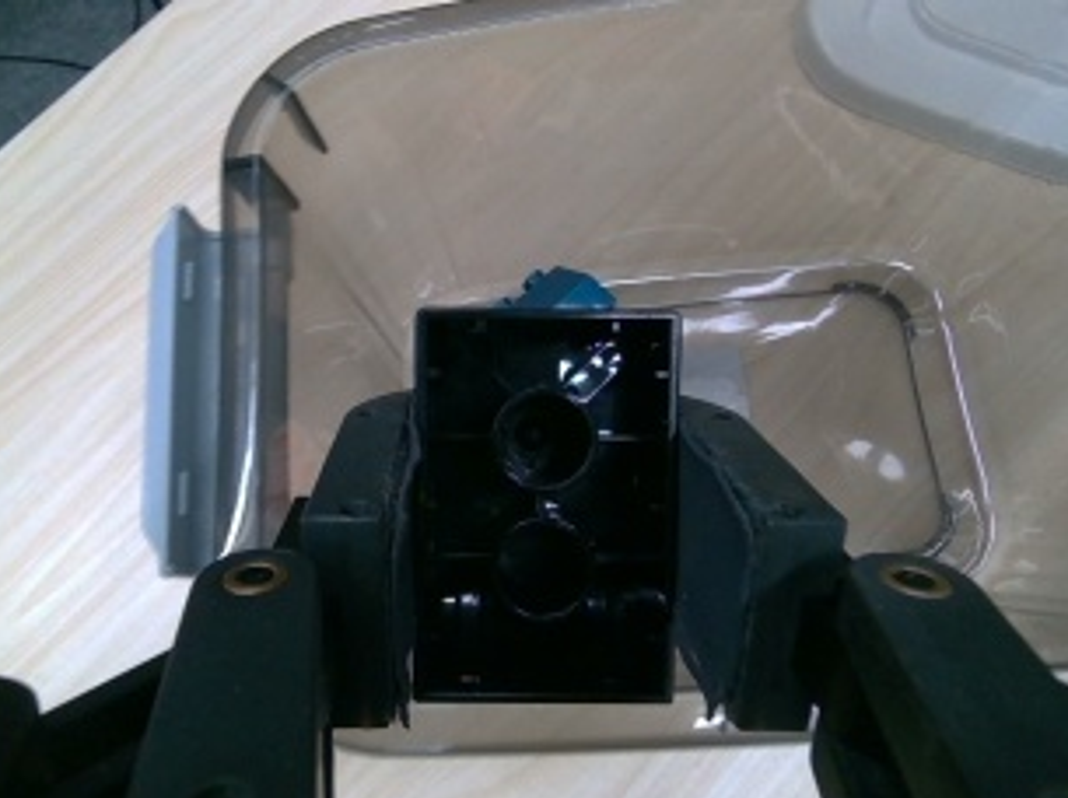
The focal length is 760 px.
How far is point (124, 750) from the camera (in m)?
0.064
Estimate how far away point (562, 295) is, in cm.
25.8
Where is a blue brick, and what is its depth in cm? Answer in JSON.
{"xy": [555, 285], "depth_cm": 26.7}
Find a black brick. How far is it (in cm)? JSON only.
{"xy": [544, 470], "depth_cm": 9.4}
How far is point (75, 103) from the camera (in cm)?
34.9
